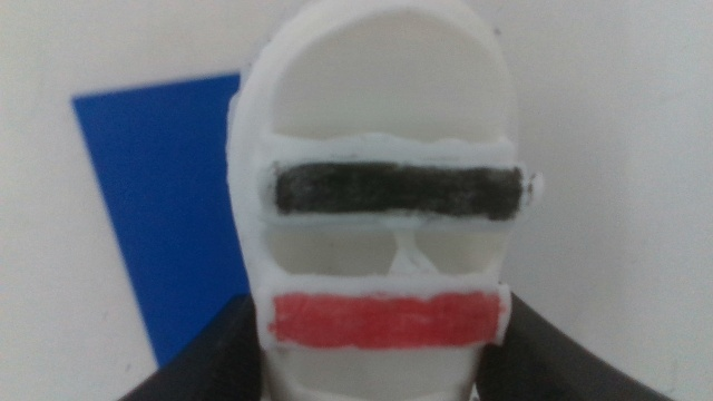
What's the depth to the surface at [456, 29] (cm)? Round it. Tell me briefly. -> Somewhere near 10 cm.
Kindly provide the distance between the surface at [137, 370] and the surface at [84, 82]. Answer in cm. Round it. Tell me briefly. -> Estimated: 10 cm.
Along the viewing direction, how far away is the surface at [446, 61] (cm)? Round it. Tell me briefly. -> Somewhere near 10 cm.
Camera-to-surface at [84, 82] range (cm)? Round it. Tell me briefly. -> About 15 cm.
